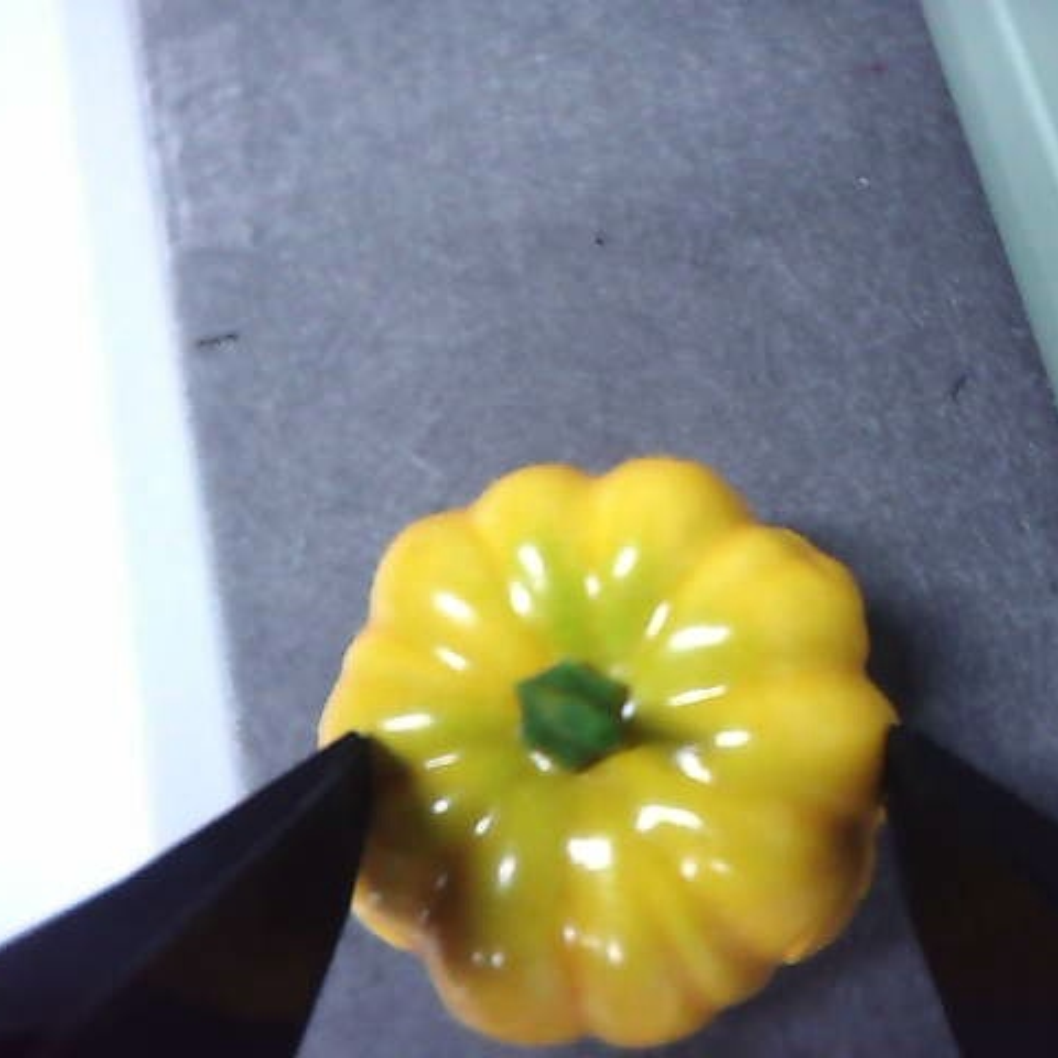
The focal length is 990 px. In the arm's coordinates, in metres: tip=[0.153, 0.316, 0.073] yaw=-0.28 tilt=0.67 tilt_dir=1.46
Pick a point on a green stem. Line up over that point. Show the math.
Green stem: at (574, 710)
Going straight down, the gripper lands at: (631, 764)
Offset right in the picture: about -0.005 m
Offset up in the picture: about 0.005 m
Picture right, in the arm's axes = (cos(yaw), sin(yaw)) = (cos(-0.28), sin(-0.28)) = (0.961, -0.276)
Picture up, in the arm's axes = (-sin(yaw), cos(yaw)) = (0.276, 0.961)
Move = offset right * picture right + offset up * picture up = -0.005 * (0.961, -0.276) + 0.005 * (0.276, 0.961) = (-0.003, 0.006) m
Target = tip + move = (0.153, 0.316) + (-0.003, 0.006) = (0.150, 0.322) m
Length of the move = sqrt((-0.003)^2 + 0.006^2) = 0.007 m
Lined up already (within 0.02 m)? 0.007 < 0.02, so yes
